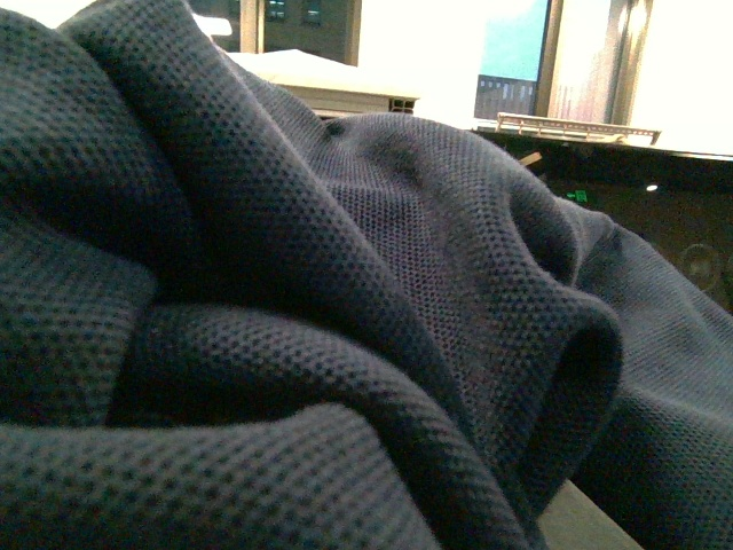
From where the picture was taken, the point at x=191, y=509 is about 47 millimetres away.
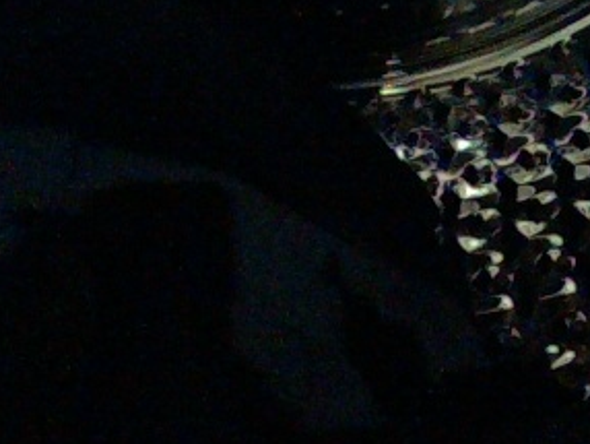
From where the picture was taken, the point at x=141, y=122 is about 272 millimetres away.
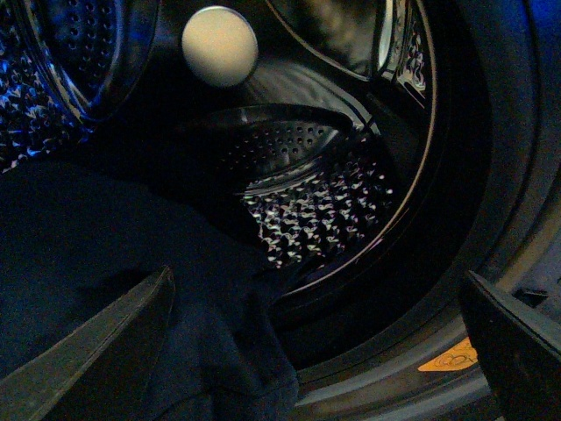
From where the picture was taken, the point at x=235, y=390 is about 222 millimetres away.
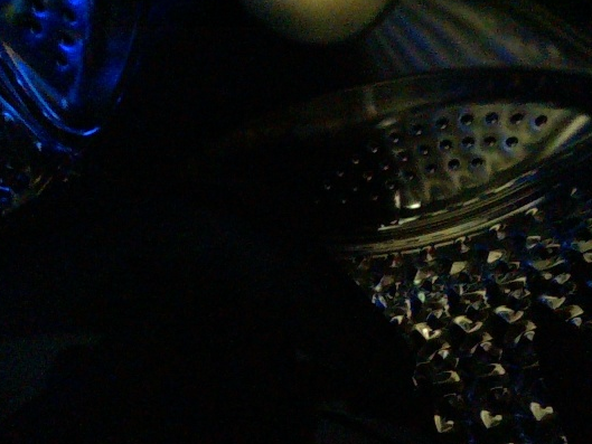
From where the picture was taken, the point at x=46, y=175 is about 337 millimetres away.
